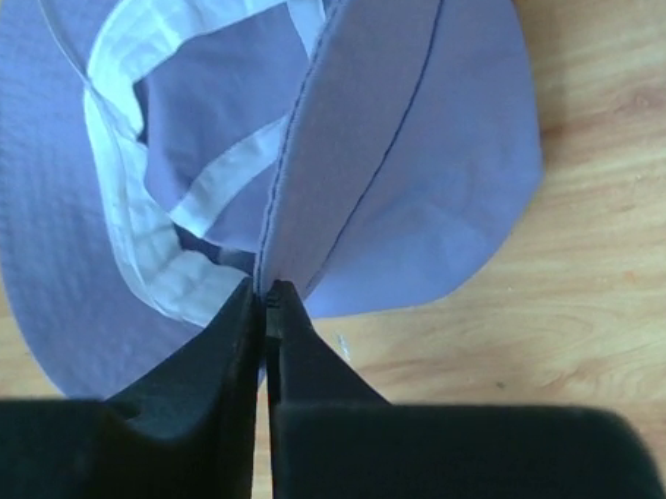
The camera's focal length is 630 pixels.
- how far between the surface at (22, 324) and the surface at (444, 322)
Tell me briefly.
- roughly 7.2 inches
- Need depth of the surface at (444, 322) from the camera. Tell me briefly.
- Looks like 10.9 inches.
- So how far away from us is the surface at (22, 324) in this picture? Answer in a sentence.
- Its depth is about 10.6 inches.
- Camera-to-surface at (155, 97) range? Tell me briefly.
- Maybe 9.1 inches.
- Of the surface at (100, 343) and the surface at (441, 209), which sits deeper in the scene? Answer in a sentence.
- The surface at (100, 343) sits farther back.
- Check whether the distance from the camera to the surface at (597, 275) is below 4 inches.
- no
